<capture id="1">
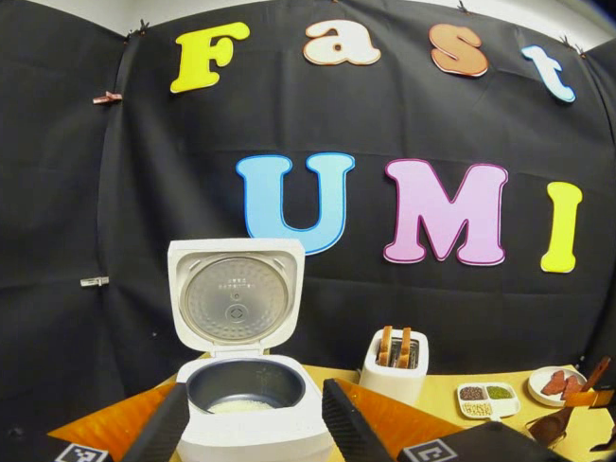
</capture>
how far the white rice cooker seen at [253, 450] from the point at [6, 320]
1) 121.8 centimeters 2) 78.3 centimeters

2)

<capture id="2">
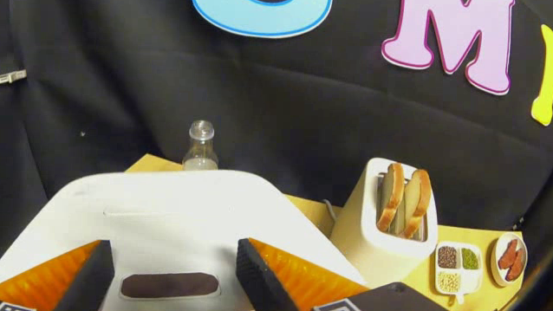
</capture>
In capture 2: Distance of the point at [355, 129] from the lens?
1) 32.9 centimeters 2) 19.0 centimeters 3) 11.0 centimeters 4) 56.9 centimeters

4)

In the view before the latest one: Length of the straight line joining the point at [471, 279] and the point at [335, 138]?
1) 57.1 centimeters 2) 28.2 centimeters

1)

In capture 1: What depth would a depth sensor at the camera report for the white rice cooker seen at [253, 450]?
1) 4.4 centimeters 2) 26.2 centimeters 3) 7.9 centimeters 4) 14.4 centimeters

2)

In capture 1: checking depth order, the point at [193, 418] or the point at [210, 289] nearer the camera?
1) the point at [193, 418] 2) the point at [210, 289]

1)

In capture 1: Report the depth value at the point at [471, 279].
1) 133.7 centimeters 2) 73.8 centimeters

2)

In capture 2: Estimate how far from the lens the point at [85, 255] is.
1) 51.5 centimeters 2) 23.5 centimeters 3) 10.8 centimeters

3)

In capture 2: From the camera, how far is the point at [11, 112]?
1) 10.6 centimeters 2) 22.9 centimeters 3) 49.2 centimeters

3)

